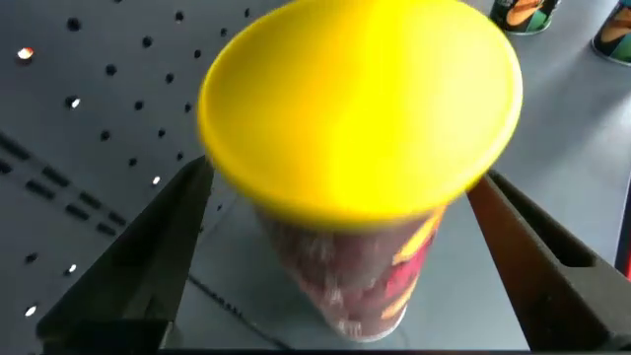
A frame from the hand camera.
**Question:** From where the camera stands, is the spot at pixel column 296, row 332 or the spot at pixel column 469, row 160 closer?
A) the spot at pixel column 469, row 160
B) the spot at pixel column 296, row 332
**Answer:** A) the spot at pixel column 469, row 160

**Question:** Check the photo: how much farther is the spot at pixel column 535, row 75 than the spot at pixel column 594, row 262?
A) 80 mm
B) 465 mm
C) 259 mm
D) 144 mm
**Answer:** C) 259 mm

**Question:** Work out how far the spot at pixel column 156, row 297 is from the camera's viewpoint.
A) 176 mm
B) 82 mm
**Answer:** B) 82 mm

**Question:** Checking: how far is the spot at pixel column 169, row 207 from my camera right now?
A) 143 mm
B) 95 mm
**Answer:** B) 95 mm

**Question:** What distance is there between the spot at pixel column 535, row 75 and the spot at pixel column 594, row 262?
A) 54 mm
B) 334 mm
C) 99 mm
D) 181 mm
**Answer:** B) 334 mm

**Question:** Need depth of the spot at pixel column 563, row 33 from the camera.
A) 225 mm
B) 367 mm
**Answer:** B) 367 mm

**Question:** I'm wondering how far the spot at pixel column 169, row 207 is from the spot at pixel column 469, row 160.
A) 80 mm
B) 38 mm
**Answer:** A) 80 mm

